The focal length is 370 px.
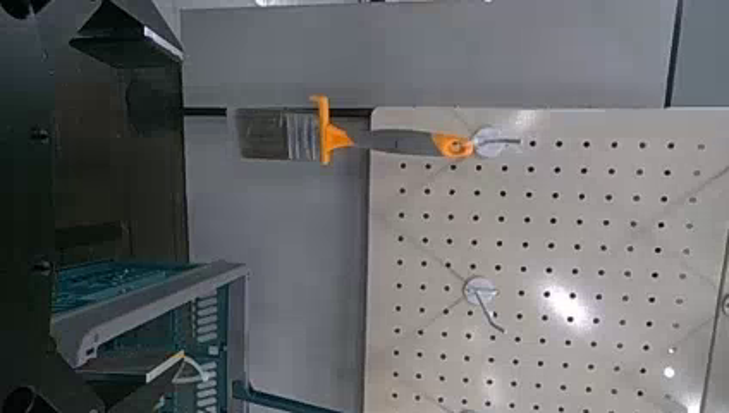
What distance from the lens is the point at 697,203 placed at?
406 millimetres

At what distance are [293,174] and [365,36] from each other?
0.641 feet

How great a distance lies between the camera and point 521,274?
17.18 inches

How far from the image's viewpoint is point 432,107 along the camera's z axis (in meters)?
0.426

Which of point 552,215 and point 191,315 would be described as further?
point 552,215

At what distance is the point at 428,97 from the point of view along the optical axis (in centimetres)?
46.2

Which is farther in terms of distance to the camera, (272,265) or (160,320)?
(272,265)

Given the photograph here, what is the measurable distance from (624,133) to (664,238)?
12.7cm

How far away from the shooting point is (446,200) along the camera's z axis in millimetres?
437

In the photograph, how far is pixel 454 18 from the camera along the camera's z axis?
447 mm

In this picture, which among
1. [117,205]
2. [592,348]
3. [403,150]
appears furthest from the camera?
[592,348]

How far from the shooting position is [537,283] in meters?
0.435

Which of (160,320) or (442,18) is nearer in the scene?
(160,320)

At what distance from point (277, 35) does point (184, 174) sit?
0.226 meters

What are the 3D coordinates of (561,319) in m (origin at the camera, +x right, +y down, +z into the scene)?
(0.229, 0.128, 0.437)

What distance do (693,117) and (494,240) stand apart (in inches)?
9.64

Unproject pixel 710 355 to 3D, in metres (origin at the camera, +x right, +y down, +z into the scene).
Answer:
(0.393, 0.165, 0.425)

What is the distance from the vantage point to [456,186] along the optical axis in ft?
1.423

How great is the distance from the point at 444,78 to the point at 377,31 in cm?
10.1

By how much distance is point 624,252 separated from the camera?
0.420 m

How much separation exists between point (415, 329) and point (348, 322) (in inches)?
3.88

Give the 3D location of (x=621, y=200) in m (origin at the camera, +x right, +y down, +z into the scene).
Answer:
(0.285, -0.012, 0.414)

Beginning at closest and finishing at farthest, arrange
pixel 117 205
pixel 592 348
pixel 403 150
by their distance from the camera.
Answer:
1. pixel 403 150
2. pixel 117 205
3. pixel 592 348
